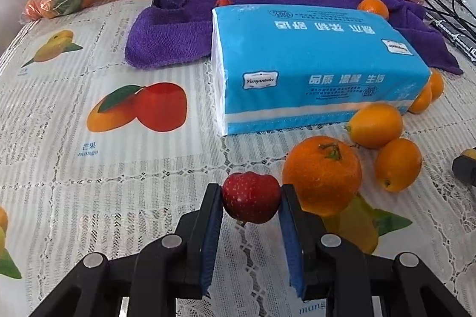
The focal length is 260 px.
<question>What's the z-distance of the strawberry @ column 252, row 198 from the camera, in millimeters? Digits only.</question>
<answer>103</answer>
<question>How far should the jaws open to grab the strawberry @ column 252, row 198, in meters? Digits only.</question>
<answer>0.025</answer>
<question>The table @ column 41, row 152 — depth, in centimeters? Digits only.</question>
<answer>15.5</answer>
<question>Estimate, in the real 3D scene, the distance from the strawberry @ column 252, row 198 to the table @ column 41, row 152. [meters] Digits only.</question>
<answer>0.172</answer>
